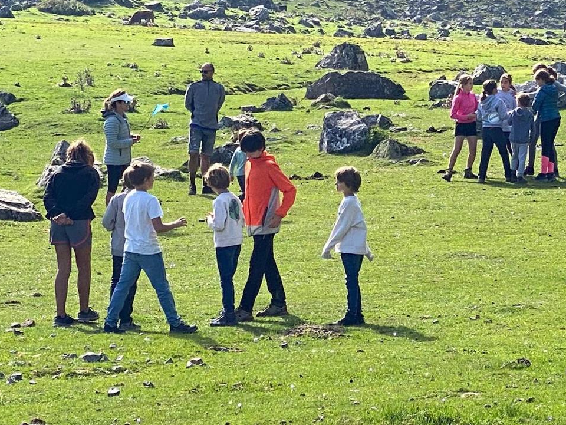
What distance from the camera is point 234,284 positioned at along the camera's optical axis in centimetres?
1935

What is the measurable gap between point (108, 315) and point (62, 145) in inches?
662

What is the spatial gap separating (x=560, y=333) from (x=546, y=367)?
6.37 ft

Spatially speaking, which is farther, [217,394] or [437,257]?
[437,257]

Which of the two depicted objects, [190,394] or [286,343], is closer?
[190,394]

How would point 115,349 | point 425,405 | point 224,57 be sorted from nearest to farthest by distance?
1. point 425,405
2. point 115,349
3. point 224,57

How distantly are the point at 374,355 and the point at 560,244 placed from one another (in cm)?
885

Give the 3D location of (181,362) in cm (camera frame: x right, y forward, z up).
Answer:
(-122, 1388, -179)

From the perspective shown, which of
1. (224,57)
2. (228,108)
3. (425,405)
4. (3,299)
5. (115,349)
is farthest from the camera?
(224,57)

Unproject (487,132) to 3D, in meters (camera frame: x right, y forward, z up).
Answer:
(5.09, 28.71, 1.98)

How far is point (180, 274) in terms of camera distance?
20351 millimetres

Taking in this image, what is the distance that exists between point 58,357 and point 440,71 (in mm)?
47816

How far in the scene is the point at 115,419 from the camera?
11.5 m

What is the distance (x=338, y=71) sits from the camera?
5328cm

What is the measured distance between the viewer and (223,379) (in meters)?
12.9

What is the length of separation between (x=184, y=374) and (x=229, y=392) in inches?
40.8

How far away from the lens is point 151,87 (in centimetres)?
4924

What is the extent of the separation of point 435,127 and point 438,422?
2801 centimetres

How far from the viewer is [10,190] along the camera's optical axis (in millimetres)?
28648

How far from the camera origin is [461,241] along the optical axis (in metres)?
22.5

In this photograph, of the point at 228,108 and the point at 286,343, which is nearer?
the point at 286,343

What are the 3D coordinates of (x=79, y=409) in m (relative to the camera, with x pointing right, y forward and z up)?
(-2.07, 11.83, -2.01)

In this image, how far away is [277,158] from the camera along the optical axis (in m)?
34.6
